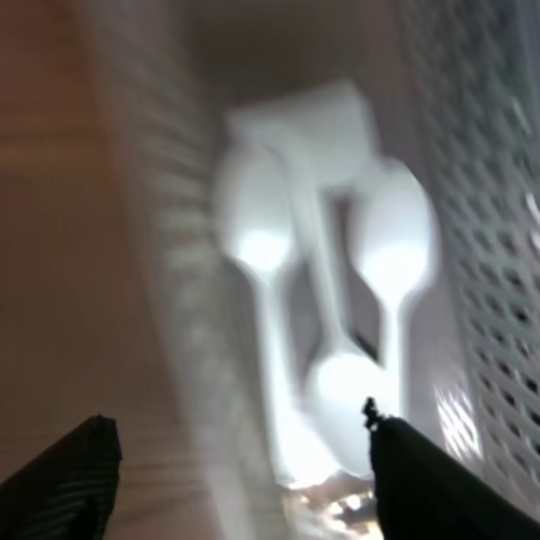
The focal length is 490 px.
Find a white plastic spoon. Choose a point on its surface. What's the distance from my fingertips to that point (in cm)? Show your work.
Where the fingertips would meet: pixel (235, 443), depth ≈ 9.5 cm
White plastic spoon: pixel (254, 212), depth ≈ 23.8 cm
Forward = object depth - fingertip depth = 23.8 - 9.5 = 14.3 cm
Right of the fingertips ≈ 0.8 cm
Down from the fingertips ≈ -6.3 cm
Straight-line distance = √(forward² + right² + down²) = √(14.3² + 0.8² + (-6.3)²) = 15.6 cm
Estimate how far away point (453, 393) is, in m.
0.242
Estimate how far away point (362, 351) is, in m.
0.243
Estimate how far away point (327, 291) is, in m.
0.240
